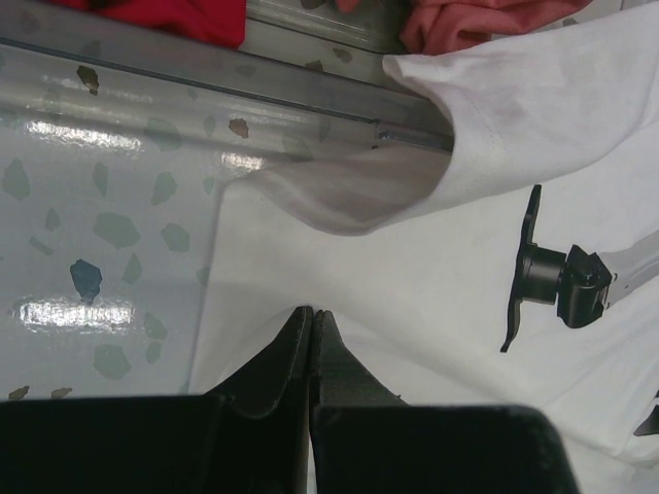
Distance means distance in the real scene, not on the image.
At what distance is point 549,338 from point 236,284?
0.23 meters

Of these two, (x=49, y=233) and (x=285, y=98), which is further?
(x=49, y=233)

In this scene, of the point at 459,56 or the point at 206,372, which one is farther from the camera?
the point at 206,372

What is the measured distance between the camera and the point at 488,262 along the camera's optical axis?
0.872 feet

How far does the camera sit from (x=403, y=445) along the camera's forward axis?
3.2 cm

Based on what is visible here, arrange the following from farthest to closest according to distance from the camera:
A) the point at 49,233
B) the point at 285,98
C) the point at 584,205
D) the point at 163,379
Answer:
the point at 584,205 → the point at 163,379 → the point at 49,233 → the point at 285,98

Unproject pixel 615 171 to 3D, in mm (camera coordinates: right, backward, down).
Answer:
(205, -292, -58)

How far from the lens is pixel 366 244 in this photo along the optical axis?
234 mm

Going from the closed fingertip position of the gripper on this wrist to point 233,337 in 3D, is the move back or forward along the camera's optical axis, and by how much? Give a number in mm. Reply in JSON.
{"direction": "forward", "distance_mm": 67}

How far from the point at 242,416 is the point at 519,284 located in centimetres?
27.2

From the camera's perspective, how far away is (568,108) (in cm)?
16.0

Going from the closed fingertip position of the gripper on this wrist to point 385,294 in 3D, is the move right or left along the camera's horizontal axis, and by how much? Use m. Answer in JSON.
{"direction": "right", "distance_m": 0.038}

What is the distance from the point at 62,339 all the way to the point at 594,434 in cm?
38.6

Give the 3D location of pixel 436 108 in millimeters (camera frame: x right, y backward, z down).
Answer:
(34, -138, -49)

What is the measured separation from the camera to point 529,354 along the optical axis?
28.9cm

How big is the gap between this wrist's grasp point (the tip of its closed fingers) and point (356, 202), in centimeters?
6.3

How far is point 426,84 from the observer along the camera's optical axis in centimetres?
14.5

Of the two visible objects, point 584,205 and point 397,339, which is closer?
point 397,339

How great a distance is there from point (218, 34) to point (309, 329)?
13.4 cm

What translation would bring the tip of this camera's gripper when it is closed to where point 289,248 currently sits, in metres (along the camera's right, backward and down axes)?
(-0.017, -0.070, -0.025)

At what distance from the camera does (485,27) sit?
186 mm

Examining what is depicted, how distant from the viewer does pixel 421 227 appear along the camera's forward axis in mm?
245

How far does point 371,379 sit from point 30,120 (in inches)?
7.24

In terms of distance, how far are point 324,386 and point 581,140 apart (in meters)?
0.14

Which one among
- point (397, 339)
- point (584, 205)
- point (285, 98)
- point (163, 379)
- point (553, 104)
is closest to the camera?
point (285, 98)

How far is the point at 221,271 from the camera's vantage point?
208 mm

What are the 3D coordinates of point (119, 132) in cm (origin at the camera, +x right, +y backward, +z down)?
(-10.0, -18.3, -5.4)
